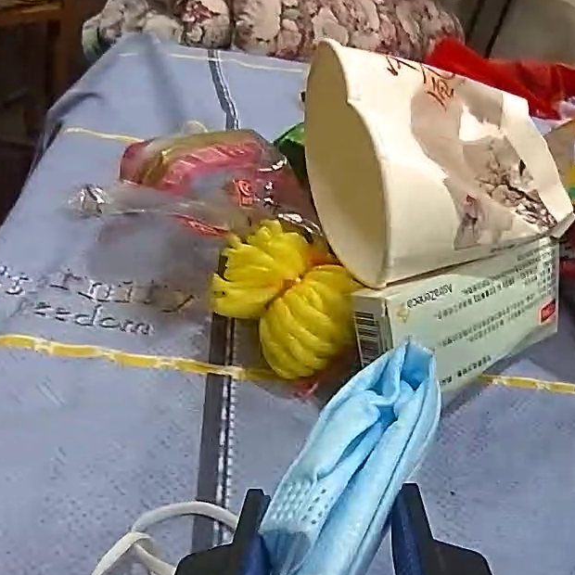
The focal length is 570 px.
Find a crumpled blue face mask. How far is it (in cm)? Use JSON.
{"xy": [362, 455], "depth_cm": 11.9}
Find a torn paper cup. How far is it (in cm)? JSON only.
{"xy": [408, 177], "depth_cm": 15.5}
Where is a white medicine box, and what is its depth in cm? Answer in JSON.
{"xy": [464, 316], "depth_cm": 17.8}
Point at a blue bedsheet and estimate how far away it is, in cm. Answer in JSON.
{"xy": [37, 418], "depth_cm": 15.1}
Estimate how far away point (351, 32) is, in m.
0.980
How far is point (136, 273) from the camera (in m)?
0.205
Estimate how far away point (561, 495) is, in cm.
18.3
